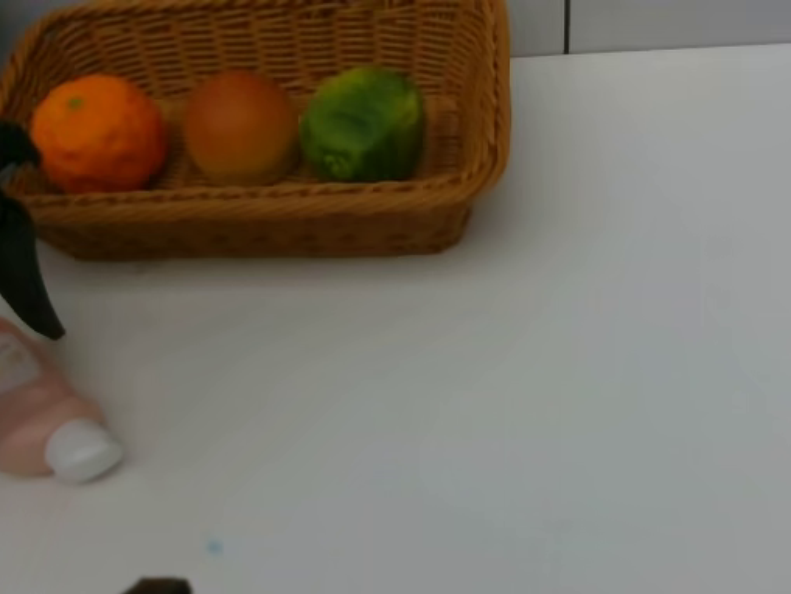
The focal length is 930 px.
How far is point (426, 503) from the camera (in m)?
0.42
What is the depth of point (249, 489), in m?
0.43
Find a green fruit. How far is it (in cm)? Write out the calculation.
Position in the image: (361, 123)
Edge pixels: (299, 123), (423, 123)
Span in pixels = 423 − 299 = 124 px
Actual span ≈ 6.7 cm
Distance from the camera = focal length × actual span ÷ span in pixels = 930 × 6.7 ÷ 124 = 50.2 cm
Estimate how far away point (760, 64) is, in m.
0.61
